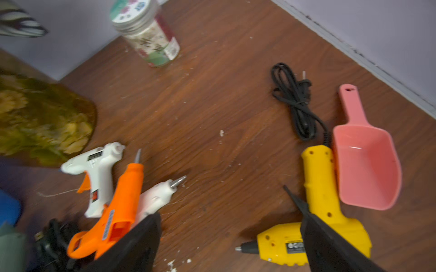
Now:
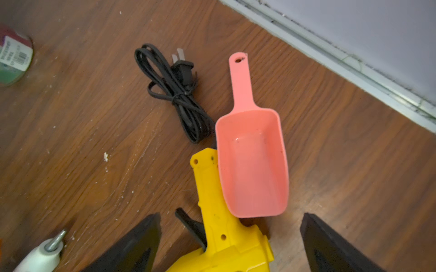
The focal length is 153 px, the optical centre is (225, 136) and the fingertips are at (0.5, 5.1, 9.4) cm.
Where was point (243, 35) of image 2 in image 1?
[351, 73]
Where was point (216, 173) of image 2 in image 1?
[329, 165]
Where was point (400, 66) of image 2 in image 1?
out of view
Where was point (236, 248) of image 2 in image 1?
[341, 226]
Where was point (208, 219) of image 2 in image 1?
[317, 197]
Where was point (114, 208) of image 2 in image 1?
[222, 172]
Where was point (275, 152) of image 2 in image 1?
[384, 161]
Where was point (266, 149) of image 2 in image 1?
[372, 158]
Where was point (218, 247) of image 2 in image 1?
[324, 221]
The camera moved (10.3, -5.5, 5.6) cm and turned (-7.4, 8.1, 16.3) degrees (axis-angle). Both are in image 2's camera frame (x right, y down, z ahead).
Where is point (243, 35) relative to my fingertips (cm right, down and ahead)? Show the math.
In image 1: (351, 73)
Lens distortion: small
Corrected for the turn = (351, 73) rotated by (7.4, -8.1, -16.3) degrees = (302, 26)
Disparity in x = 302 - 243 = 59 px
Pixels from centre = 302 - 225 = 77 px
Depth = (focal length * move right - pixels from centre * move ahead) / disparity = (153 * 10.3 - 77 * 5.6) / 59 = (1575.9 - 431.2) / 59 = 1144.7 / 59 = 19.4 cm
Right of the camera: about 2.3 cm
Down from the camera: about -12.1 cm
Offset = (right, down, depth) - fingertips = (2.3, -12.1, 19.4) - (0.5, 5.1, 9.4) = (1.8, -17.2, 10.0) cm
Would closing now pinch that exact spot? no
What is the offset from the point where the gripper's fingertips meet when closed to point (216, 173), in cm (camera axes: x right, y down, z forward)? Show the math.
In image 1: (329, 165)
Lens distortion: small
Corrected for the turn = (329, 165) rotated by (7.4, -8.1, -16.3) degrees = (301, 119)
Disparity in x = 301 - 216 = 85 px
Pixels from centre = 301 - 225 = 76 px
Depth = (focal length * move right - pixels from centre * move ahead) / disparity = (153 * 10.3 - 76 * 5.6) / 85 = (1575.9 - 425.6) / 85 = 1150.3 / 85 = 13.5 cm
Right of the camera: about -0.8 cm
Down from the camera: about 3.1 cm
Offset = (right, down, depth) - fingertips = (-0.8, 3.1, 13.5) - (0.5, 5.1, 9.4) = (-1.3, -2.0, 4.1) cm
Would closing now pinch that exact spot? no
